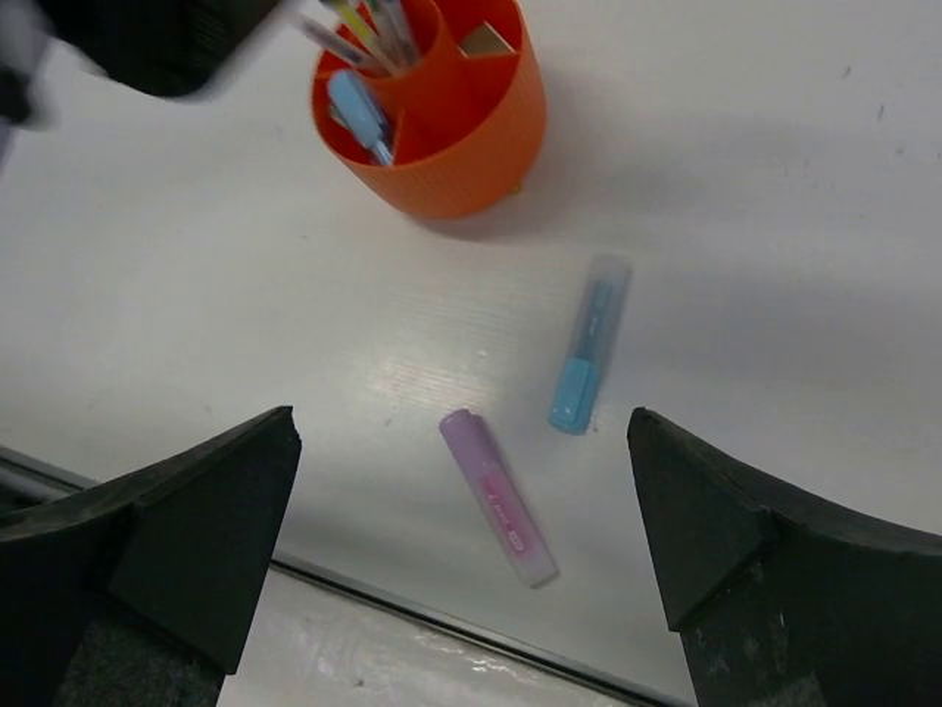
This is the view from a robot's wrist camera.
Please tell me how long the pink marker seen at column 465, row 435 is.
Answer:
12 centimetres.
Please, the length of the blue marker seen at column 599, row 312?
Answer:
12 centimetres.
The round orange organiser seen at column 465, row 114 to the blue marker seen at column 599, row 312, how far?
Answer:
15 centimetres.
How much distance separates the camera from the round orange organiser?
Answer:
37 centimetres.
Let me know the depth of the pink marker seen at column 465, row 435.
Answer:
38 centimetres.
